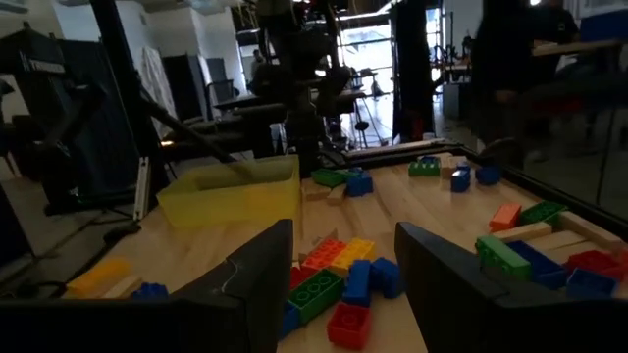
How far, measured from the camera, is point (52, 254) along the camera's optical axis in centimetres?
229.8

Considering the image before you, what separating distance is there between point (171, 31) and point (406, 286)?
17.264ft

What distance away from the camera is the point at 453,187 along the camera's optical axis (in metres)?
0.575

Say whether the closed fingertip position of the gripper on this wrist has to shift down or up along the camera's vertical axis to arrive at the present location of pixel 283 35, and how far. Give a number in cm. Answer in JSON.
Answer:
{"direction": "up", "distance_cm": 27.3}

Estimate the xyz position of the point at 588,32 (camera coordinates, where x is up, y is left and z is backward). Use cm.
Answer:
(124.4, -230.5, -269.8)

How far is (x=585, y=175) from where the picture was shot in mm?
2546

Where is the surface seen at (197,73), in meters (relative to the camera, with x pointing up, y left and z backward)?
(1.573, 1.780, -4.733)

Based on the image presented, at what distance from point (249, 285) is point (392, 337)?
10.93 inches

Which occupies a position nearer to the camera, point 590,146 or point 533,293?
point 533,293

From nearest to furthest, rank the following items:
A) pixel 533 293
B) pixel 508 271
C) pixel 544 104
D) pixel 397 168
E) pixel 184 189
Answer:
1. pixel 533 293
2. pixel 508 271
3. pixel 184 189
4. pixel 397 168
5. pixel 544 104

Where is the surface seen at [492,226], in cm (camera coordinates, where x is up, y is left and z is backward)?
(-6.1, -22.5, -40.9)

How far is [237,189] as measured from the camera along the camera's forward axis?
568 millimetres

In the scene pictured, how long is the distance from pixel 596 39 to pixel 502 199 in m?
3.205

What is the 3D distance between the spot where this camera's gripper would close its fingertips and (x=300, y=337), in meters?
0.243

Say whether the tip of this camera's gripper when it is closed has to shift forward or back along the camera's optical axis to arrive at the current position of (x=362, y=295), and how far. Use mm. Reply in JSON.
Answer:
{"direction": "forward", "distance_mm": 198}

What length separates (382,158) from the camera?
78.0 centimetres

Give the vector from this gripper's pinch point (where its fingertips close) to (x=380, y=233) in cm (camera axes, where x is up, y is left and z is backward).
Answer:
(-6.3, -8.3, -36.5)

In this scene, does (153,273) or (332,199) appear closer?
(153,273)

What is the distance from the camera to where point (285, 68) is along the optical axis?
1.848 ft

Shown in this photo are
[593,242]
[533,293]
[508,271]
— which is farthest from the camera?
[593,242]

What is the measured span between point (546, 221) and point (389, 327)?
25.9 centimetres

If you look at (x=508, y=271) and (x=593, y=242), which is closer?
(x=508, y=271)

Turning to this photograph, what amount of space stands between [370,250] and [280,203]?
0.221 m

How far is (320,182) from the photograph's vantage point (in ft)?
2.175

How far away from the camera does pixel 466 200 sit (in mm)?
538

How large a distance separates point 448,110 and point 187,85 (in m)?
3.887

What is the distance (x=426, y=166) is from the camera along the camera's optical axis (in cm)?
68.0
